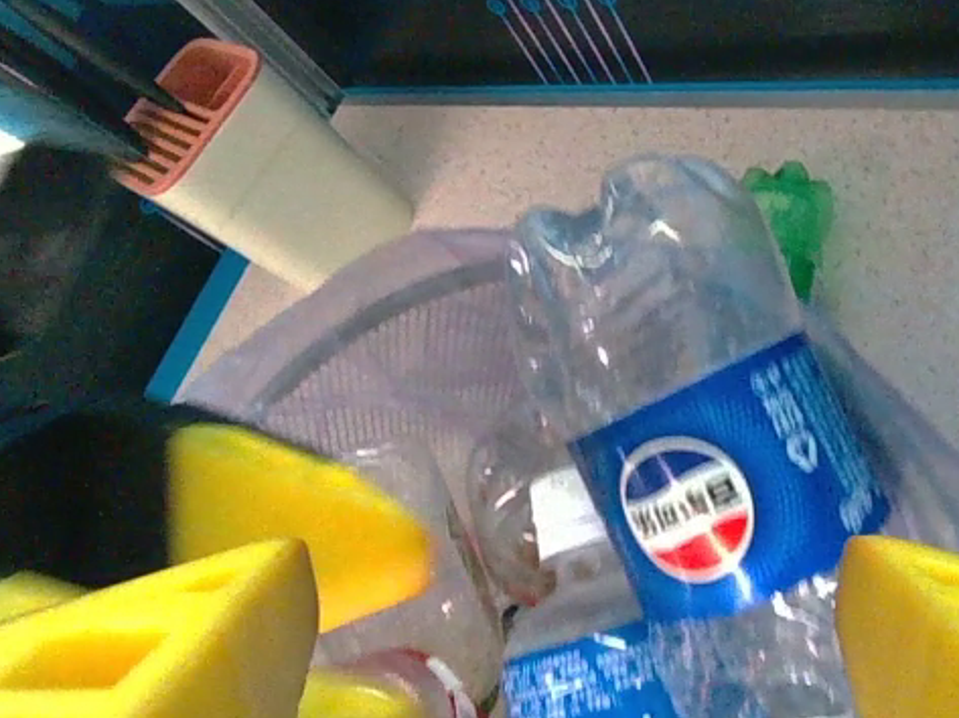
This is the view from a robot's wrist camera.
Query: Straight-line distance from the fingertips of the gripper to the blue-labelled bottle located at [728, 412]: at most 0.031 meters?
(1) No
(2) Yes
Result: 1
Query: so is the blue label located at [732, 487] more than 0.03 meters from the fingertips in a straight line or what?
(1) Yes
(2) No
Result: 1
